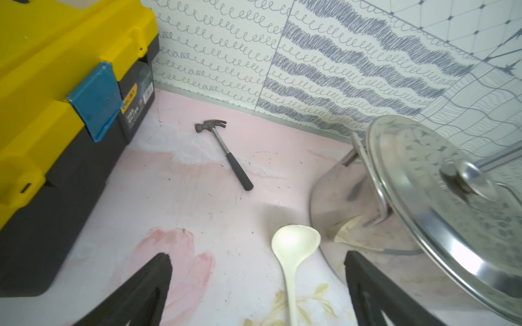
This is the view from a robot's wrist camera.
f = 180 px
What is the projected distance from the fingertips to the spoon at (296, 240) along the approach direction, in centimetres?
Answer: In the pointing direction, the distance still to close between the jaws and the spoon at (296, 240) is 14.7 centimetres.
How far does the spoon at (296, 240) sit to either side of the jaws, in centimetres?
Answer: I need to move sideways to line up with the spoon at (296, 240), and the move is 6.3 centimetres to the right.
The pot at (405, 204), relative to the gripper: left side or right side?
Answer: To line up with the pot at (405, 204), the gripper must shift right.
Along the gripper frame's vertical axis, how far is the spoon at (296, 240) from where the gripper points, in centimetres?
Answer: For the arm to point straight at the spoon at (296, 240), its up/down shift in the end effector's frame is 15.8 centimetres down.
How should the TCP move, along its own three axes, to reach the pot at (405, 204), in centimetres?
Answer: The hand-frame displacement from the fingertips to the pot at (405, 204) is 15.9 centimetres to the right, 4.2 centimetres down and 9.2 centimetres forward.
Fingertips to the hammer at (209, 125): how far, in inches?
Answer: The straight-line distance between the gripper tips and the hammer at (209, 125) is 12.8 inches.
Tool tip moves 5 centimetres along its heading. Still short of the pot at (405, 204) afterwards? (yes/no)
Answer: Yes
